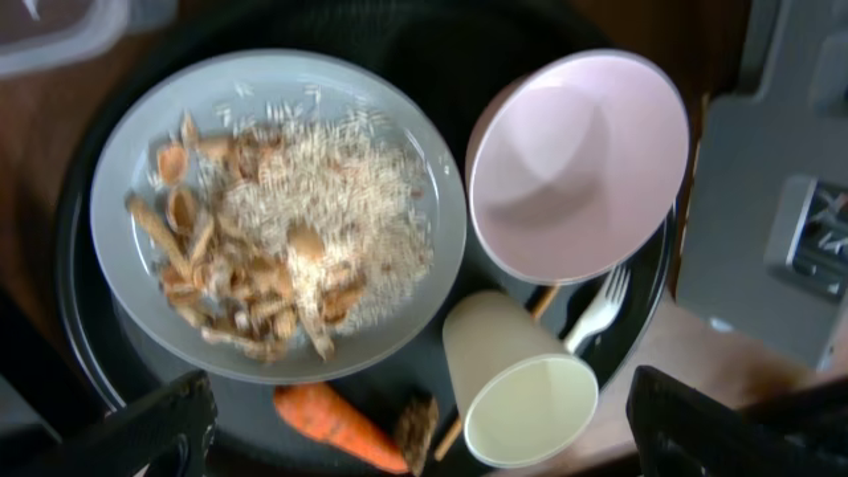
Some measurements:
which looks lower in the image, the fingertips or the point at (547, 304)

The fingertips.

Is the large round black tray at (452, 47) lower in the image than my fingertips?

Nope.

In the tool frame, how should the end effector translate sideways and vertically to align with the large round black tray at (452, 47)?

Right 0.6 inches and up 2.5 inches.

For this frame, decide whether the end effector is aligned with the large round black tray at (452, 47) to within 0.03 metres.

nope

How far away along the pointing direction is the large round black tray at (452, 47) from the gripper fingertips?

Approximately 6.8 inches.

